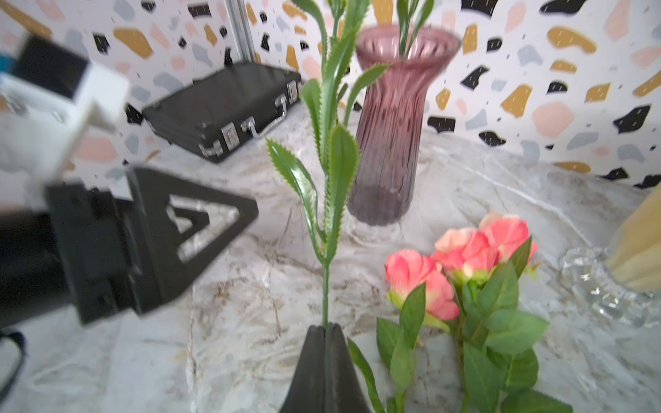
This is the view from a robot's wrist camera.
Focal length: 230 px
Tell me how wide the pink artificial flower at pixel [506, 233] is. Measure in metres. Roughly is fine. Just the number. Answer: 0.05
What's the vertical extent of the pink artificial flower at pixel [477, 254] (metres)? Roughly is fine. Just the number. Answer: 0.06
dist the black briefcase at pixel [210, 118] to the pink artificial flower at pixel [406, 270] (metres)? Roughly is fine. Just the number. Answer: 0.42
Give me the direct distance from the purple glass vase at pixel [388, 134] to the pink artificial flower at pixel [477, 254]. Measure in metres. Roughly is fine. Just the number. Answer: 0.16
